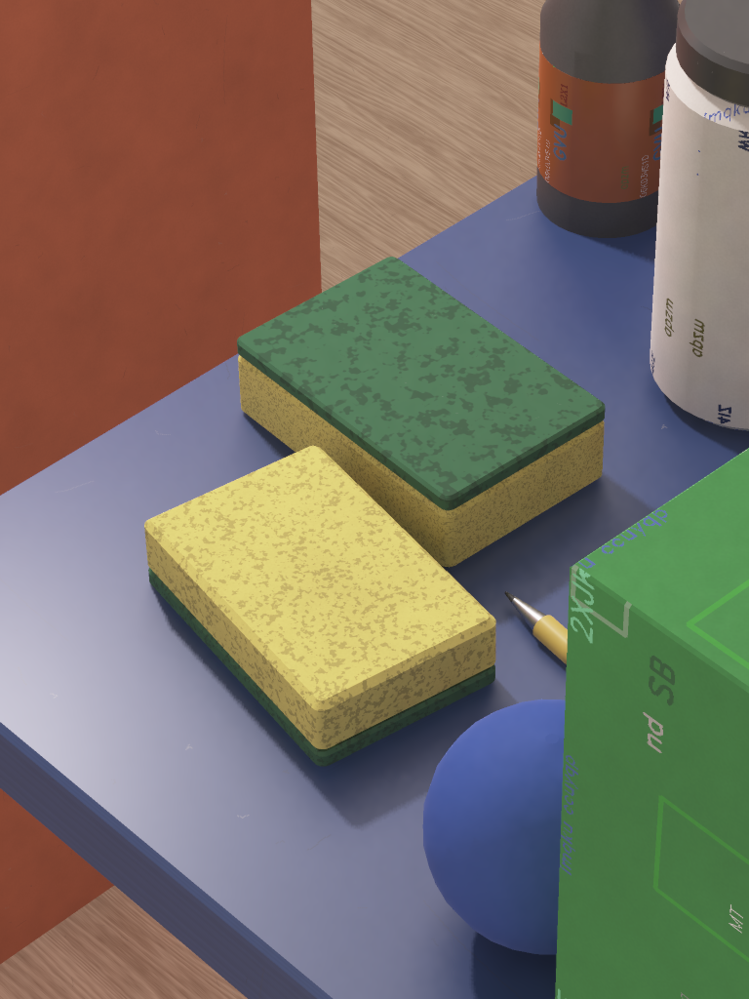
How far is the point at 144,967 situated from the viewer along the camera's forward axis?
5.678 ft

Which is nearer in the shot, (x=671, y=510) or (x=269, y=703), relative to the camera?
(x=671, y=510)

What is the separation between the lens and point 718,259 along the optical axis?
3.075ft

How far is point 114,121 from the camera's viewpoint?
1462 mm

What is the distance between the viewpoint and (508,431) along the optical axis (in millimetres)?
941

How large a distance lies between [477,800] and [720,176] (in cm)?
22.5

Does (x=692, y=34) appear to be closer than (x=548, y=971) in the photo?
No

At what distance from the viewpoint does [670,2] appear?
3.342 feet

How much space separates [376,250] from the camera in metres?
2.21

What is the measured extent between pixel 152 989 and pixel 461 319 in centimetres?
82.0

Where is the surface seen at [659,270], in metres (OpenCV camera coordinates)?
(0.089, -0.071, 0.967)

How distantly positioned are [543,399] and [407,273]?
75mm

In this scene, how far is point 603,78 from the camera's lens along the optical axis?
1.02 meters

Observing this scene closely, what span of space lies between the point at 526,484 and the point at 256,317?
683 mm

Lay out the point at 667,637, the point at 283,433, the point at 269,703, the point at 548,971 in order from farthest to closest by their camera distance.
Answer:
the point at 283,433, the point at 269,703, the point at 548,971, the point at 667,637

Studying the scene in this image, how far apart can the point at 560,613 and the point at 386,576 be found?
0.06 metres

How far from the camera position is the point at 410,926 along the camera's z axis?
83.7 centimetres

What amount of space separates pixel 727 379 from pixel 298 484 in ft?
0.46

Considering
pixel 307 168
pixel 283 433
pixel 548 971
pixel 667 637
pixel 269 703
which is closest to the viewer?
pixel 667 637

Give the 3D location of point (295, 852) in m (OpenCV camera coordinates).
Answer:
(-0.022, 0.097, 0.858)

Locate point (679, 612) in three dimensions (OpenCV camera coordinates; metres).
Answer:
(0.063, 0.023, 0.646)

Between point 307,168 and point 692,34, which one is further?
point 307,168

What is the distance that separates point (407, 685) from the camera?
0.88 meters
